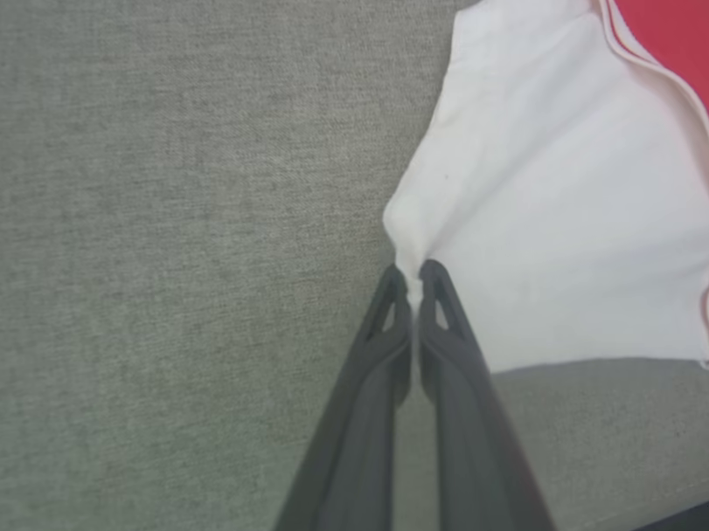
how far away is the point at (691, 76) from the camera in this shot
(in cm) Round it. 16 cm
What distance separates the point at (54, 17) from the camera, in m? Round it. 0.16 m
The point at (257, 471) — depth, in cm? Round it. 14 cm
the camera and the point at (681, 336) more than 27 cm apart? no
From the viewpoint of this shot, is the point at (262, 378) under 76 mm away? no
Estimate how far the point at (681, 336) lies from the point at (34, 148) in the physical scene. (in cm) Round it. 25 cm
